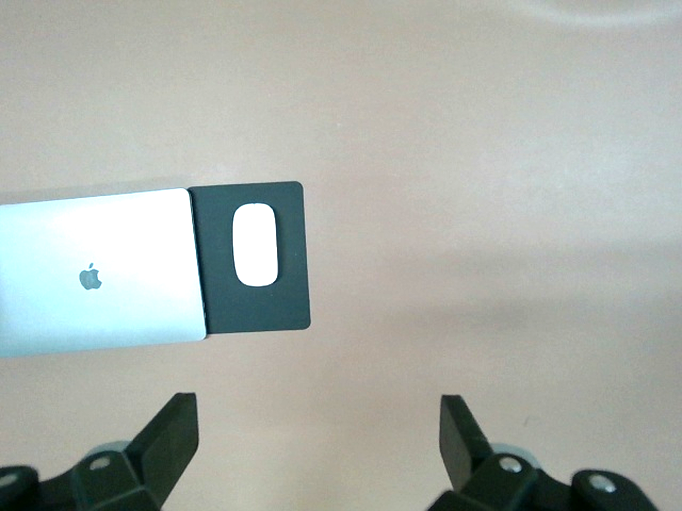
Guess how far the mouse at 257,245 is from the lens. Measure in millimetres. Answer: 569 mm
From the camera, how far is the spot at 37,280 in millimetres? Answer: 567 mm
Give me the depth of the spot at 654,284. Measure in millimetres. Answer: 591 mm
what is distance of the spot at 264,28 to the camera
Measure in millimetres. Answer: 550 mm
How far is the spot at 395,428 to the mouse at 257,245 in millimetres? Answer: 336 mm
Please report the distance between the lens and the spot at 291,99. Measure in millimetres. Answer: 559 mm
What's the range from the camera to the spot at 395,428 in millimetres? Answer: 610 mm
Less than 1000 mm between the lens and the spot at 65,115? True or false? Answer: true
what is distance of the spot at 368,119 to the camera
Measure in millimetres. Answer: 563 mm
